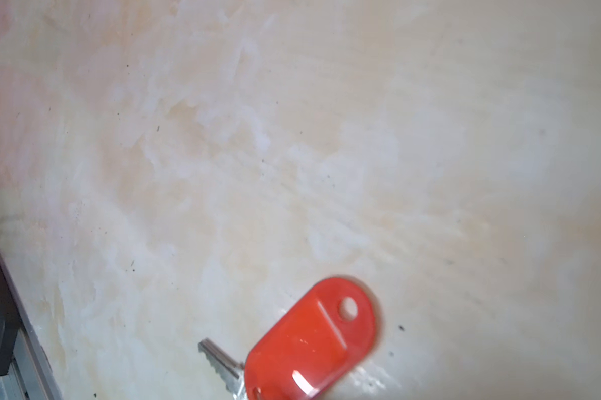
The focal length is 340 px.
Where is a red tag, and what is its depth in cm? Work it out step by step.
Position in the image: (309, 343)
Edge pixels: (279, 321), (337, 378)
Apparent size = sqrt((337 - 279)**2 + (378 - 321)**2) = 81 px
Physical size ~ 2.2 cm
Depth = focal length * physical size / apparent size = 340 * 2.2 / 81 = 9.2 cm
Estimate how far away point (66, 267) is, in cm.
20.8
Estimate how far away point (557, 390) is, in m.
0.064
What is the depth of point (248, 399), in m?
0.106
